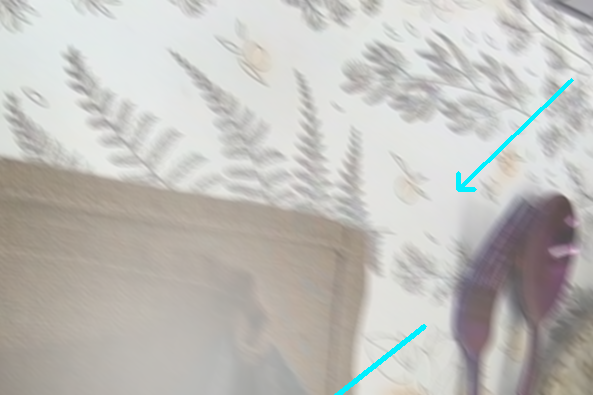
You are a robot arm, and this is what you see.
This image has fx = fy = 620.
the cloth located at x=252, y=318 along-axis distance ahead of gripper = 1.7cm.
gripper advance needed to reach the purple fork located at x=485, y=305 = 6.6cm.
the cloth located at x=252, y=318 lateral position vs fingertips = Right 0.2cm.
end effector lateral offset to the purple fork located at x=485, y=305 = Right 9.3cm.
